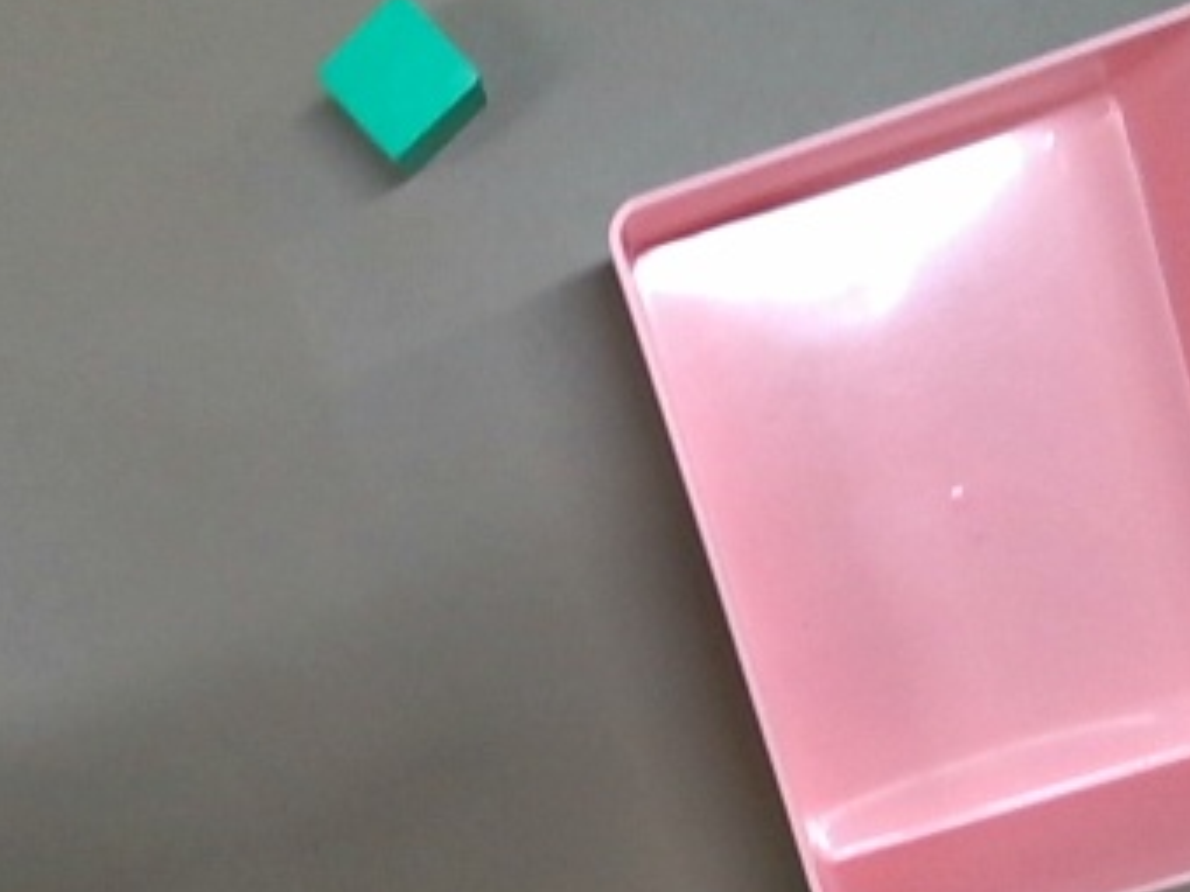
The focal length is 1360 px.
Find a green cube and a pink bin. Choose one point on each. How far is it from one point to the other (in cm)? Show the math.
Green cube: at (400, 78), depth ≈ 54.9 cm
Pink bin: at (985, 341), depth ≈ 59.6 cm
Offset in the image plane ≈ 27.3 cm
Depth offset = 59.6 - 54.9 = 4.7 cm
Straight-line distance = √(offset in the image plane² + depth offset²) = √(27.3² + 4.7²) = 27.7 cm
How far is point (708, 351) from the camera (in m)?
0.60
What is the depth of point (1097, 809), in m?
0.61
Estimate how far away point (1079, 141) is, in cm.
57.8
